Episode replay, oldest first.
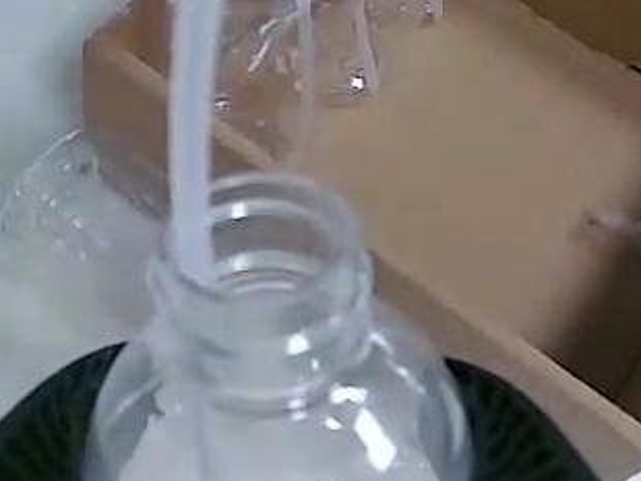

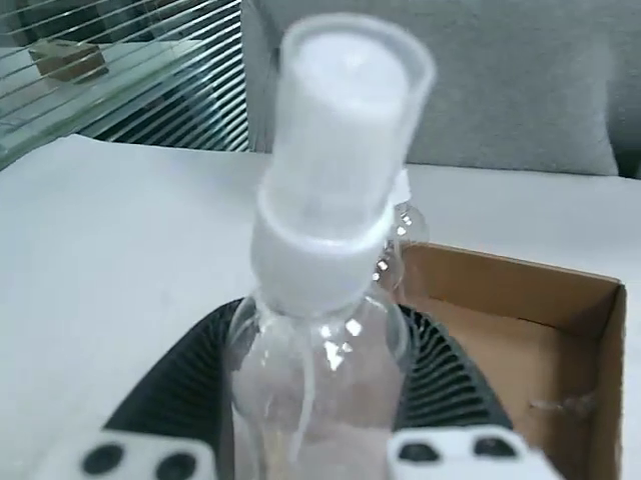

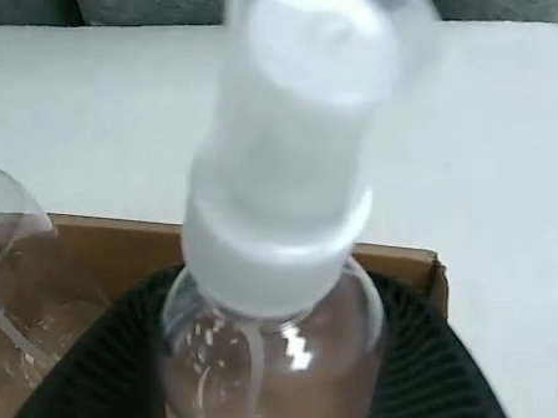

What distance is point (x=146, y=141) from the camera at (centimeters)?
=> 29.6 centimetres
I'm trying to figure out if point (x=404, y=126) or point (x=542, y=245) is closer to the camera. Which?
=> Point (x=542, y=245)
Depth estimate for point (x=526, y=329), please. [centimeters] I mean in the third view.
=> 20.9 centimetres
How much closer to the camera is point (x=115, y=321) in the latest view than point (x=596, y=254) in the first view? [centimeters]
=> 16.4 centimetres
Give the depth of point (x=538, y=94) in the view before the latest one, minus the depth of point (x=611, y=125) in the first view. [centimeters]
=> 9.3 centimetres
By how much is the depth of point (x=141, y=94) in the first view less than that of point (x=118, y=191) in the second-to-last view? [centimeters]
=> 33.5 centimetres
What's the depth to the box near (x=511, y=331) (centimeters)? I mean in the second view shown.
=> 30.6 centimetres
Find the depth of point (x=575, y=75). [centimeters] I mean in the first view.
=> 30.7 centimetres
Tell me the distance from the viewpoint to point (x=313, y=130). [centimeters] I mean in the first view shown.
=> 27.6 centimetres
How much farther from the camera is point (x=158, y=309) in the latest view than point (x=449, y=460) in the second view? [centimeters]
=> 4.1 centimetres
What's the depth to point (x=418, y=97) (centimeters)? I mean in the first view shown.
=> 29.1 centimetres
